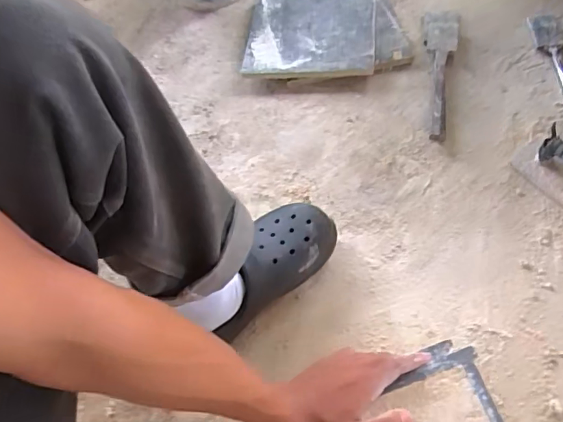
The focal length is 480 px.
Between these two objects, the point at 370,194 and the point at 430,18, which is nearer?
the point at 370,194

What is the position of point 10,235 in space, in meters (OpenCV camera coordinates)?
(-0.151, 0.013, 0.282)

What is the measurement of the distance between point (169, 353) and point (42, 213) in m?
0.120

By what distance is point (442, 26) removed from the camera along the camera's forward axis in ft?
2.952

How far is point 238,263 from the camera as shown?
54.5cm

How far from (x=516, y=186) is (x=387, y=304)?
289 mm

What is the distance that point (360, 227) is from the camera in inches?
29.44

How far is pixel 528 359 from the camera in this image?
62.5 centimetres

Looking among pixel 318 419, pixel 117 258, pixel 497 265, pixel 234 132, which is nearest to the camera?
pixel 117 258

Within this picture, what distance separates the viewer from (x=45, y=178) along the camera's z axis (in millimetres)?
288

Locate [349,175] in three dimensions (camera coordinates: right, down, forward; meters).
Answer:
(0.114, -0.061, 0.795)

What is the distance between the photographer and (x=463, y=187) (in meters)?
0.761

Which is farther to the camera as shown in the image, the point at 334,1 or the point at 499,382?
the point at 334,1

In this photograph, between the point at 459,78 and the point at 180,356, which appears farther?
the point at 459,78

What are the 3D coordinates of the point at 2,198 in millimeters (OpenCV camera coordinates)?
(-157, -8, 284)

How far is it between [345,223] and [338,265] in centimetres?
7.2

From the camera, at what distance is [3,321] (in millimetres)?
264

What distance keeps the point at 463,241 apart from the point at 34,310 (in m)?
0.606

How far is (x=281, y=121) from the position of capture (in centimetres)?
86.5

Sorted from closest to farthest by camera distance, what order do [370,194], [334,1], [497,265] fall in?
1. [497,265]
2. [370,194]
3. [334,1]

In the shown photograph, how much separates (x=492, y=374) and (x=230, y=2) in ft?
2.878

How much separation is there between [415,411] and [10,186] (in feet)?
1.361

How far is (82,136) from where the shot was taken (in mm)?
285
